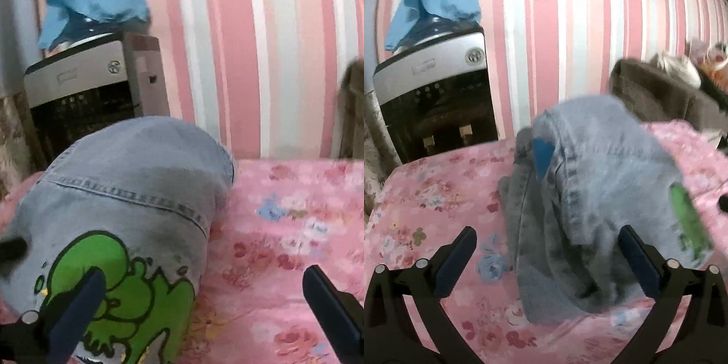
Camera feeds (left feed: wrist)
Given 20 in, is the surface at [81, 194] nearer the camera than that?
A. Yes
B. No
A
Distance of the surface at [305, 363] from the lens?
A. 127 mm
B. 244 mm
A
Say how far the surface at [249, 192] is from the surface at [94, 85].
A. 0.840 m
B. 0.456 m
B
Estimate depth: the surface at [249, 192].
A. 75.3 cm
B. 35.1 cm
B
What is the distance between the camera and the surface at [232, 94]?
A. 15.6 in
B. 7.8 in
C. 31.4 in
C
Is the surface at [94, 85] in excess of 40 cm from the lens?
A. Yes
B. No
A
